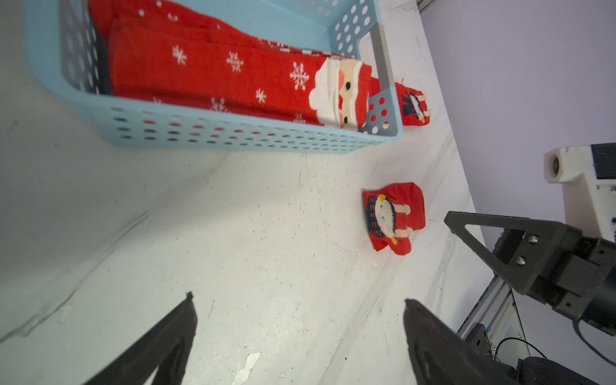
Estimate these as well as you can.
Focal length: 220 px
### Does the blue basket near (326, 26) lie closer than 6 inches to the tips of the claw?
nope

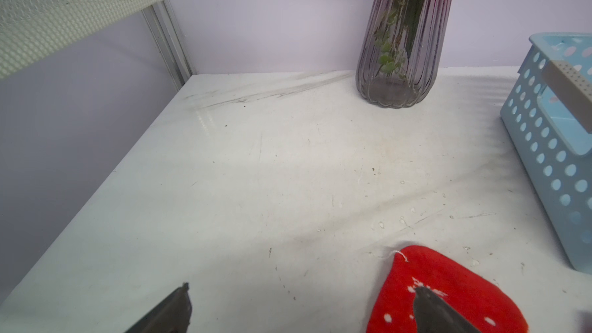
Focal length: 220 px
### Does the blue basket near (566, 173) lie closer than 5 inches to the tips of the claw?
nope

